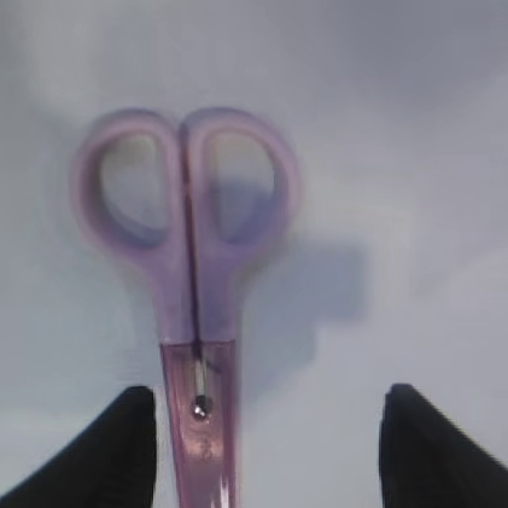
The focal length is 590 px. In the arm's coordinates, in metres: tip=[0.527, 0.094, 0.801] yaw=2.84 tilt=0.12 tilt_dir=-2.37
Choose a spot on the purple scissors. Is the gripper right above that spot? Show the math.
Purple scissors: pixel (192, 268)
Where the gripper would land: (260, 357)
Gap right in the picture ≈ -0.017 m
Gap up in the picture ≈ 0.024 m
Picture right, in the arm's axes = (cos(yaw), sin(yaw)) = (cos(2.84), sin(2.84)) = (-0.955, 0.297)
Picture up, in the arm's axes = (-sin(yaw), cos(yaw)) = (-0.297, -0.955)
Move = gap right × picture right + gap up × picture up = -0.017 × (-0.955, 0.297) + 0.024 × (-0.297, -0.955) = (0.009, -0.028) m
Goal = tip + move = (0.527, 0.094) + (0.009, -0.028) = (0.536, 0.066) m
Length of the move = √(0.009² + (-0.028)²) = 0.029 m
Lined up (within 0.02 m)? 0.029 ≥ 0.02, so no
